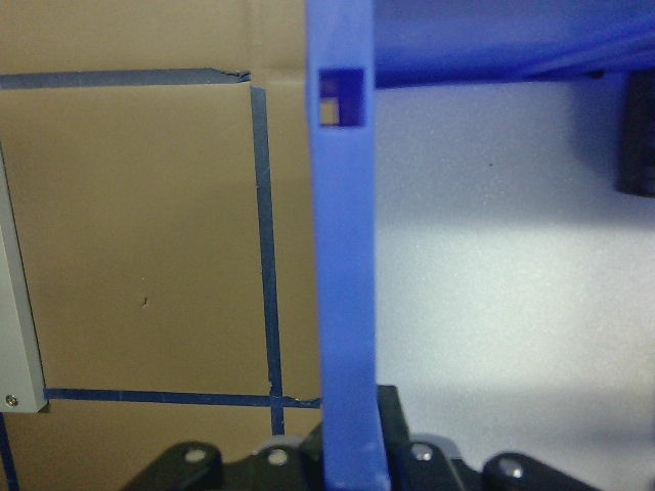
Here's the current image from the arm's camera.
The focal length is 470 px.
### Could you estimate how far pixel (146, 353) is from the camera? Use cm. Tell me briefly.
The camera sees pixel (146, 353) at a depth of 36.7 centimetres.

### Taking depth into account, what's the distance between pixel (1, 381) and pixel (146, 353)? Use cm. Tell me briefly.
Pixel (1, 381) and pixel (146, 353) are 12.2 centimetres apart.

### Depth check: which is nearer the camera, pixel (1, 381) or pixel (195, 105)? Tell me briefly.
In the depth comparison of pixel (1, 381) and pixel (195, 105), the closer one is pixel (195, 105).

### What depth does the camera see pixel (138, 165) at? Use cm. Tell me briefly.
From where the picture was taken, pixel (138, 165) is about 33.1 centimetres away.

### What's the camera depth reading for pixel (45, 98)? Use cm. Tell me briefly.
The estimated depth of pixel (45, 98) from the camera is 32.6 centimetres.

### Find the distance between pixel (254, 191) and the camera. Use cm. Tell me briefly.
From where the picture was taken, pixel (254, 191) is about 32.9 centimetres away.

